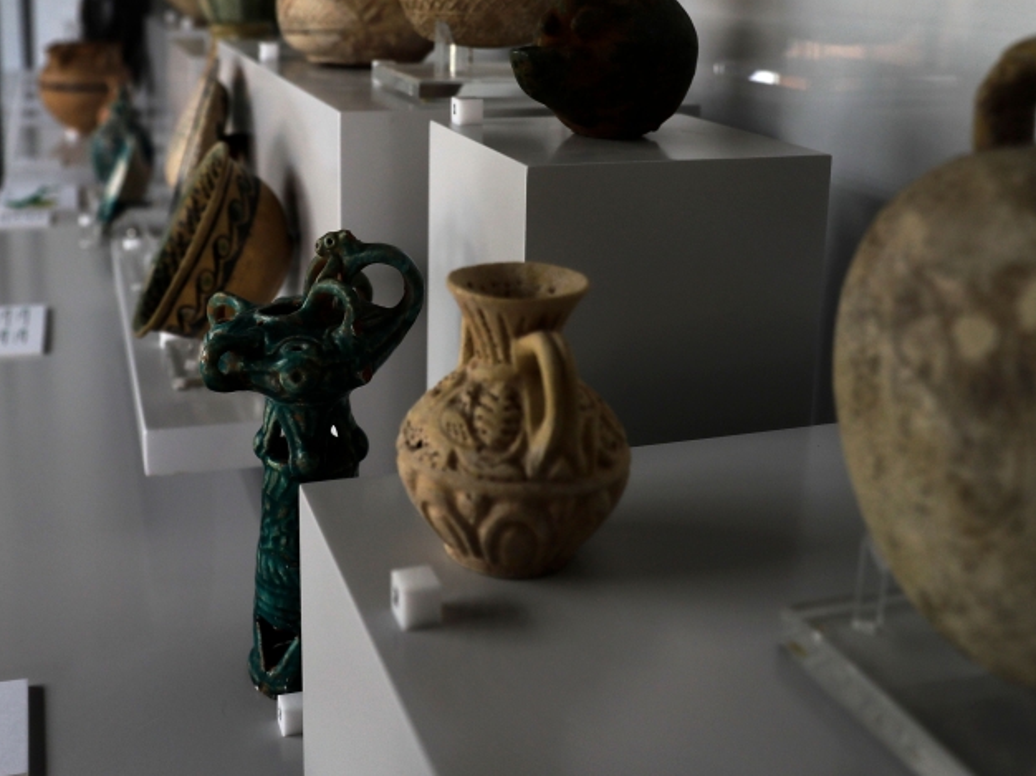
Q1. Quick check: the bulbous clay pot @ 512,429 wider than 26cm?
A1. No

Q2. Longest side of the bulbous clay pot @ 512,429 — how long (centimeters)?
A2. 15.9cm

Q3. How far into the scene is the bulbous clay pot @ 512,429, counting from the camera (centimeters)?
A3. 89.7cm

